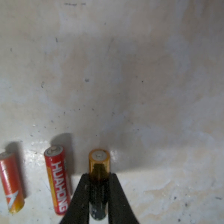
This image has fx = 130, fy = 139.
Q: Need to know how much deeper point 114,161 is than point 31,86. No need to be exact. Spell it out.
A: twenty-nine millimetres
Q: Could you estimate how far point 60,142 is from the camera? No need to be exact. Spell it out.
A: eighty-seven millimetres
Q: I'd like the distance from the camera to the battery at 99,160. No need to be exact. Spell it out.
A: eighty-one millimetres
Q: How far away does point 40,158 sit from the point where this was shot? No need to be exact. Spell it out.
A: eighty-six millimetres
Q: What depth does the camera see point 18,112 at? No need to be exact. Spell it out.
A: seventy-five millimetres
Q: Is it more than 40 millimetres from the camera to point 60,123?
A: yes
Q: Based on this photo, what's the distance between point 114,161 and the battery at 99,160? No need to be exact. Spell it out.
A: twenty-five millimetres
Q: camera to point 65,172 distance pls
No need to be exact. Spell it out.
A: eighty-four millimetres
